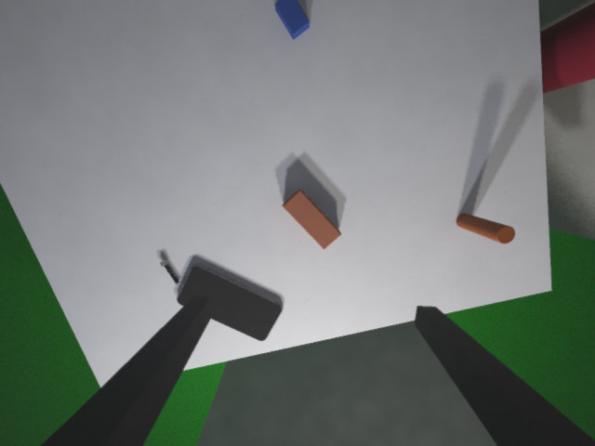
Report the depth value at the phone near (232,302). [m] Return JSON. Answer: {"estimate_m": 0.373}
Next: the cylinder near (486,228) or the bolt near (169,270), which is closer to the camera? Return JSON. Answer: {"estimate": "cylinder"}
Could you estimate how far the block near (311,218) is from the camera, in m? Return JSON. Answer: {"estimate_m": 0.331}
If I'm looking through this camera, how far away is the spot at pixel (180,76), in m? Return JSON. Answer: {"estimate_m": 0.318}
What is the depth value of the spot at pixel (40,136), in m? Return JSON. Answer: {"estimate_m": 0.333}
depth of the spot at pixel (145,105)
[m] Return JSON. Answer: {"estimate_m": 0.325}
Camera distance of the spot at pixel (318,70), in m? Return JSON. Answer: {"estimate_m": 0.316}
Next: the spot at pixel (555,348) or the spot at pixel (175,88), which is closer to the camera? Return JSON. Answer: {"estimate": "spot at pixel (175,88)"}
